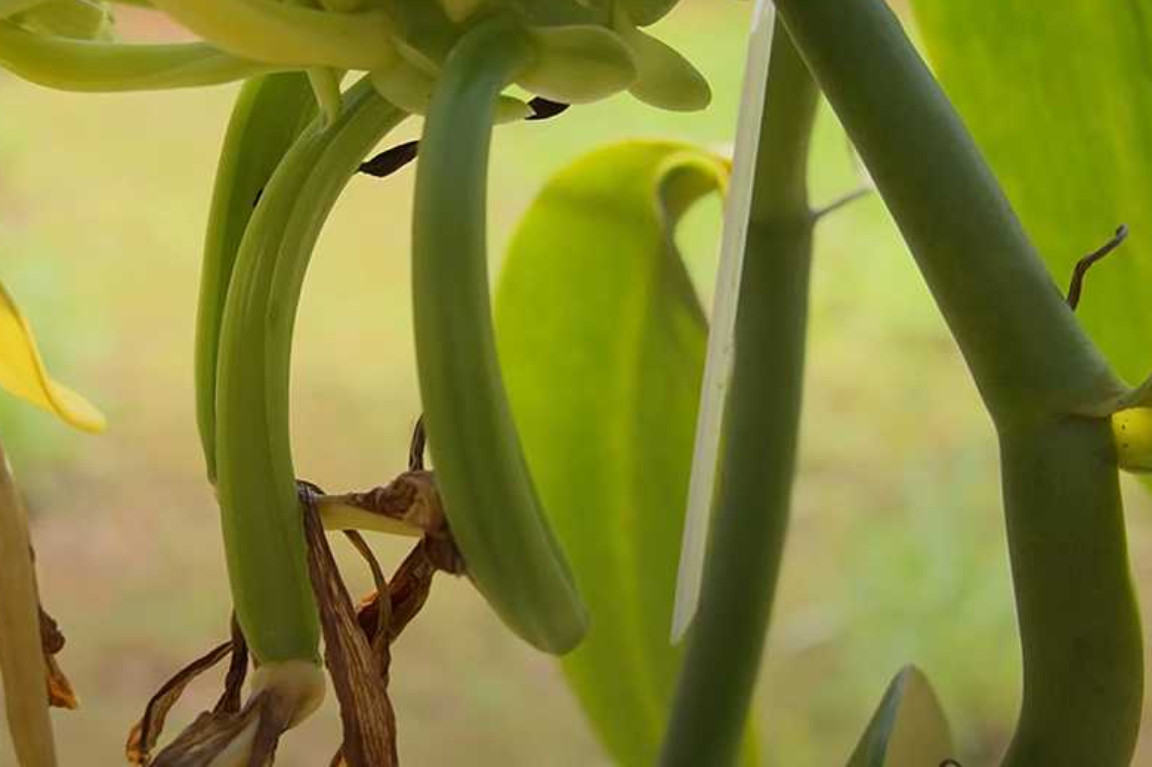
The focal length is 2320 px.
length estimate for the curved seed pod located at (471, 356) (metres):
0.053
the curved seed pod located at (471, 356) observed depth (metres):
0.207
